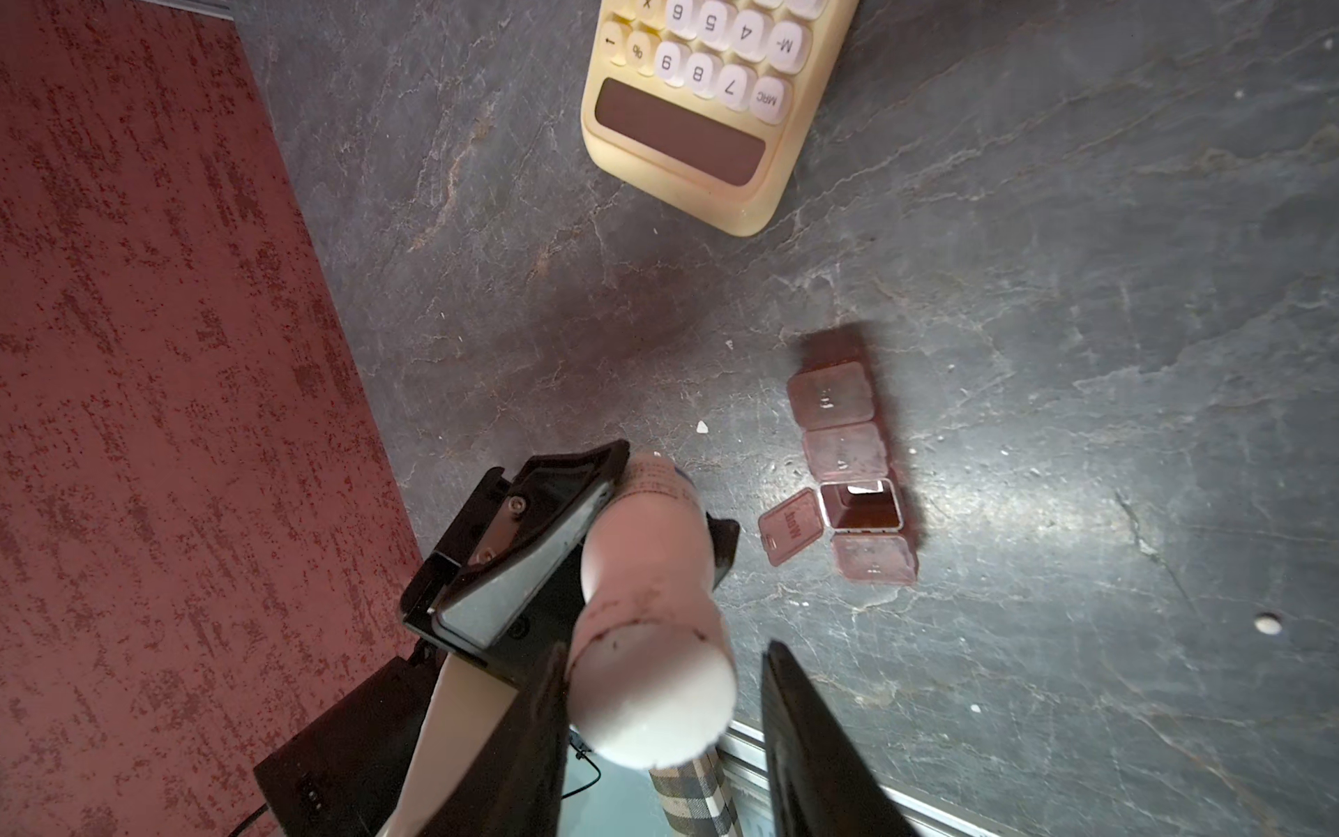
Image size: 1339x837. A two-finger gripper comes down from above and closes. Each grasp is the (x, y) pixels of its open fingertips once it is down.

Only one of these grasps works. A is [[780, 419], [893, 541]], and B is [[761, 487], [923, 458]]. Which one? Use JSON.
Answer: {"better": "B", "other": "slips"}

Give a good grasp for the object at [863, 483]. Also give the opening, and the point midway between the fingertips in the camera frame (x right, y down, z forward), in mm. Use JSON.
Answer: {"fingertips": [[766, 483], [919, 472]], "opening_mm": 82, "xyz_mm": [93, 36, 253]}

